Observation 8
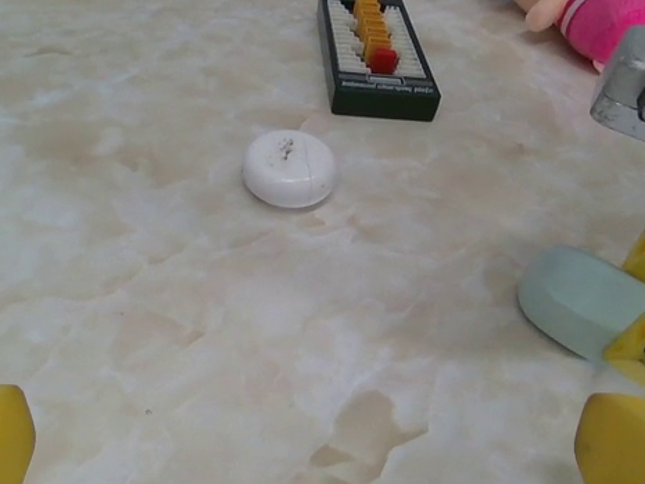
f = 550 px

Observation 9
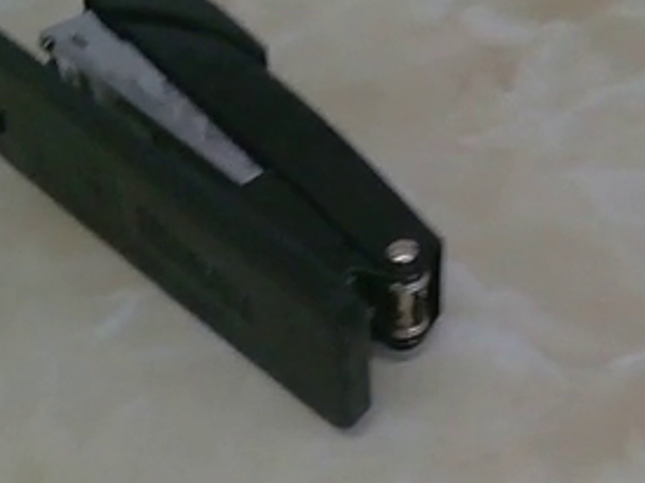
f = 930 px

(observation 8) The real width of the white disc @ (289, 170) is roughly 48mm.
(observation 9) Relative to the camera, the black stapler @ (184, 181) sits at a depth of 191mm.
